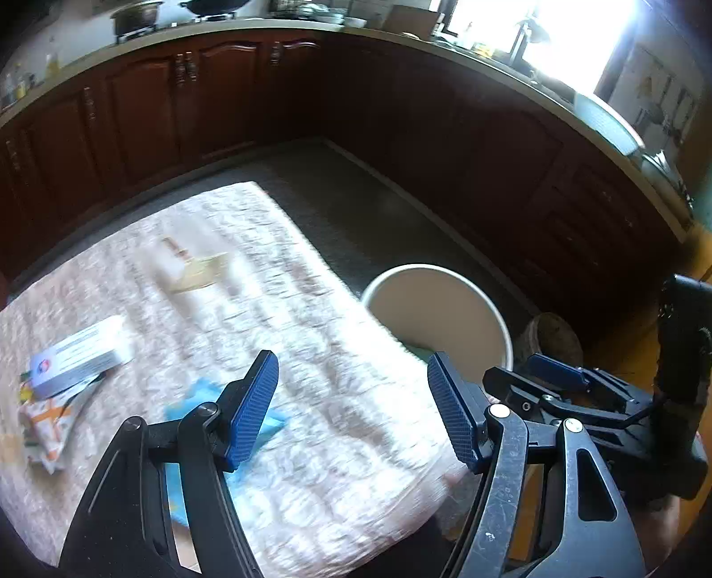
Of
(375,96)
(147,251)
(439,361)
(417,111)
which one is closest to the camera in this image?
(439,361)

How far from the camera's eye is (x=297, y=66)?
102.6 cm

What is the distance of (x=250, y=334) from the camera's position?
0.239m

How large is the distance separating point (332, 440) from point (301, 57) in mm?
1542

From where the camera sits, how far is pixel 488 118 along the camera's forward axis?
32.13 inches

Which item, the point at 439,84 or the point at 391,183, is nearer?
the point at 439,84

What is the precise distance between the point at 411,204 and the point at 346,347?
1256 mm

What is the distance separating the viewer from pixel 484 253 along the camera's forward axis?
3.813 feet

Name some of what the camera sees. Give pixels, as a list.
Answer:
- blue packet (267, 423)
- orange-and-white wrapper (48, 423)

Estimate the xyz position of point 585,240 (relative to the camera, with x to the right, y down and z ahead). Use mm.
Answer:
(872, -185, 760)

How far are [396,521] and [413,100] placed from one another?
1.346m

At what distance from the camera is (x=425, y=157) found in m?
1.142

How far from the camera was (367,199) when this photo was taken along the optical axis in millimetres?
1312

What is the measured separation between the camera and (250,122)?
1129 millimetres

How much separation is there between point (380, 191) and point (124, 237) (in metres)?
1.262

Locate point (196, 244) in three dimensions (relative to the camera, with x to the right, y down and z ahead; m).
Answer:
(-0.191, -0.053, 0.286)

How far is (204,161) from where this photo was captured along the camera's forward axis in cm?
110.7

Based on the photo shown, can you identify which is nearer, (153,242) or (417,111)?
(153,242)
